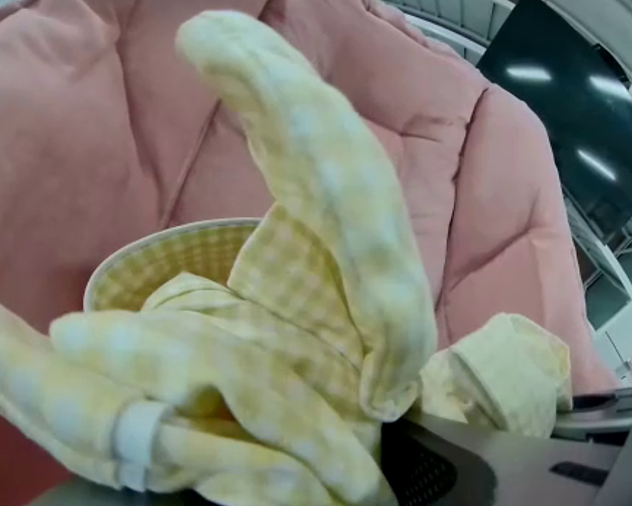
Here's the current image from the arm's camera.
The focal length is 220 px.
<question>Range to point (386, 127)?
1: 189 mm 2: 295 mm 3: 459 mm 4: 121 mm</question>
<answer>2</answer>
<question>Determine whether point (151, 207) or point (464, 271) is closer to the camera.
1: point (464, 271) 2: point (151, 207)</question>
<answer>2</answer>
<question>Straight-line distance, point (464, 271) to point (386, 127)?
1: 143 mm 2: 239 mm</question>
<answer>2</answer>
